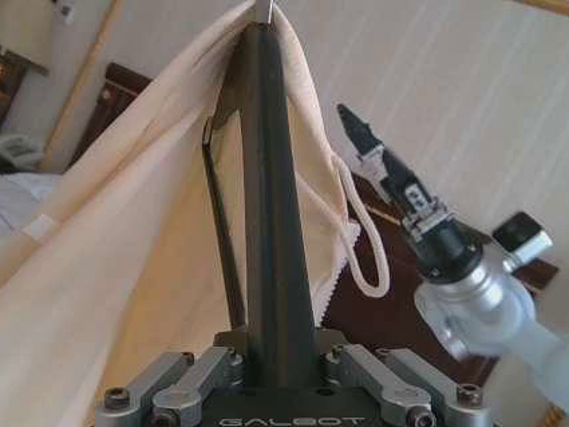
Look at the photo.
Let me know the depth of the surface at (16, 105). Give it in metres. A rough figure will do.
2.6
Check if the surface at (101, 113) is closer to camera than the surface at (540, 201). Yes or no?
no
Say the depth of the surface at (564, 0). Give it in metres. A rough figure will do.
1.8
